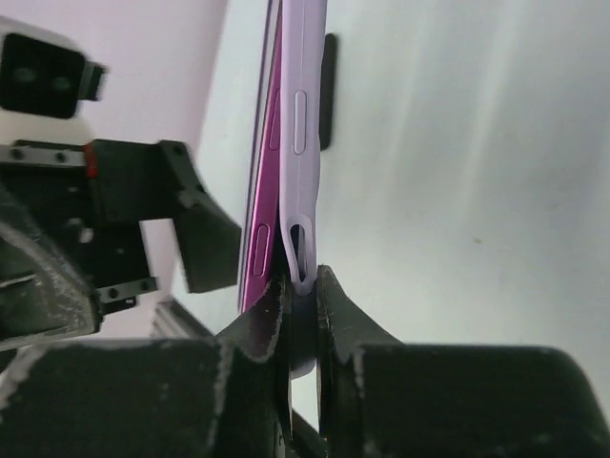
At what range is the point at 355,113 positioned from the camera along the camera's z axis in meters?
0.419

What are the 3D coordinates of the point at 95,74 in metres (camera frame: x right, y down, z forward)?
(-0.130, -0.095, 0.225)

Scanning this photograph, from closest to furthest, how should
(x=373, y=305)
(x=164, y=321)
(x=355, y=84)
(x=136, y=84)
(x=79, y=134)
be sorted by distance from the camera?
(x=79, y=134), (x=373, y=305), (x=355, y=84), (x=136, y=84), (x=164, y=321)

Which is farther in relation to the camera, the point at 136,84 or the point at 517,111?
the point at 136,84

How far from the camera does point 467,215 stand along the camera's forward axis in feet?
1.016

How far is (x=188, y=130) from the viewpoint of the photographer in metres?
0.761

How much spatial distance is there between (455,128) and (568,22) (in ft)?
0.340

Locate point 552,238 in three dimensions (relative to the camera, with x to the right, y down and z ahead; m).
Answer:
(0.172, 0.005, 0.262)

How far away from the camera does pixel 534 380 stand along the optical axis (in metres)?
0.032

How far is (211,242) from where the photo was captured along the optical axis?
219mm

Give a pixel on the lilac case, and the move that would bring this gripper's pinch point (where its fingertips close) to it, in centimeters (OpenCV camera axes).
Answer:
(303, 124), offset (0.0, -4.8, -4.1)

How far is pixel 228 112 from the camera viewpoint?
649 millimetres

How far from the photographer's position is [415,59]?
1.200 feet

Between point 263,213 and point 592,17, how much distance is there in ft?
0.944

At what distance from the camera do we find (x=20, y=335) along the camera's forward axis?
14.1 cm

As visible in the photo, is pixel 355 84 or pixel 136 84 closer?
pixel 355 84

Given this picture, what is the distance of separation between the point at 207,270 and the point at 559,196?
246mm

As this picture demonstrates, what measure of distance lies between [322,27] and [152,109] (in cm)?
69.9
